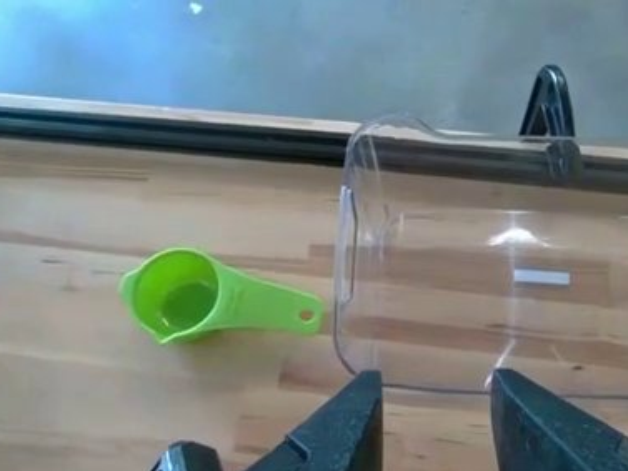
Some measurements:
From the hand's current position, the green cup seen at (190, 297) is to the left.
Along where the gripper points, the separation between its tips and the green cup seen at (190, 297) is 283 millimetres.
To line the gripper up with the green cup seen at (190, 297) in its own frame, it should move 162 millimetres to the left and 85 millimetres down.
